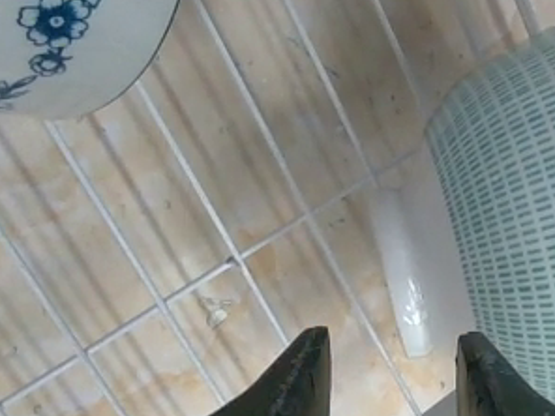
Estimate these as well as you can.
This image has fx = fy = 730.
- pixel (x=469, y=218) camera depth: 17.0 cm
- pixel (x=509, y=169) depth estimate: 15.9 cm
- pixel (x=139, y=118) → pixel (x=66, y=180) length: 3.2 cm
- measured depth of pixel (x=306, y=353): 12.9 cm
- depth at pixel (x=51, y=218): 26.1 cm
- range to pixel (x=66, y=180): 26.1 cm
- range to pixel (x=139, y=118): 26.6 cm
